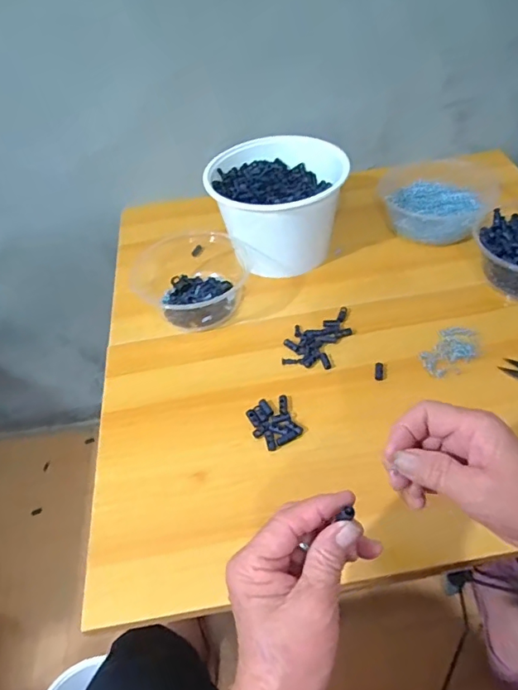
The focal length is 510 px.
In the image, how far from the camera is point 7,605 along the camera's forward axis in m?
0.838

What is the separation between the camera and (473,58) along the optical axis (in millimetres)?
645

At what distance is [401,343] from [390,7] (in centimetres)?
41.3

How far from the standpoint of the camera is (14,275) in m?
0.824

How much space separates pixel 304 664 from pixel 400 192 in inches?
21.80

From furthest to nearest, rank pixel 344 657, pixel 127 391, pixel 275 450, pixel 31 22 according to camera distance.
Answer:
pixel 344 657
pixel 31 22
pixel 127 391
pixel 275 450

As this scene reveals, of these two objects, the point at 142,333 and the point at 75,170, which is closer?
the point at 142,333

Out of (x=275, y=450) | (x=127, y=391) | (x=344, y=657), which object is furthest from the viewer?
(x=344, y=657)

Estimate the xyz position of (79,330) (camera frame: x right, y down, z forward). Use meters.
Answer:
(-0.318, -0.026, 0.895)

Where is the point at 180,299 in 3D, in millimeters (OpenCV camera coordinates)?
(-91, -53, 588)

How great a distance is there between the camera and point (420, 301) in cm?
55.6

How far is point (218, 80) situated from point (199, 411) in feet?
1.443

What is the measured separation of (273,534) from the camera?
281 mm

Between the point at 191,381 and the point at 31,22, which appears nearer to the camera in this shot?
the point at 191,381

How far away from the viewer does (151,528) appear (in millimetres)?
415

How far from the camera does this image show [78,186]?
2.439 ft

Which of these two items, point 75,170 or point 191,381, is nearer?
point 191,381

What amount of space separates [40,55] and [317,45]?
34.7 centimetres

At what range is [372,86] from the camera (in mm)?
666

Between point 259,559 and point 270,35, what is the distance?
0.612 meters

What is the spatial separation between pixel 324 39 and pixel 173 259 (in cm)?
33.3

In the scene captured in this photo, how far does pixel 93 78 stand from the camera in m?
0.657

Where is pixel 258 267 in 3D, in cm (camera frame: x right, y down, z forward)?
(0.0, -9.1, 59.3)
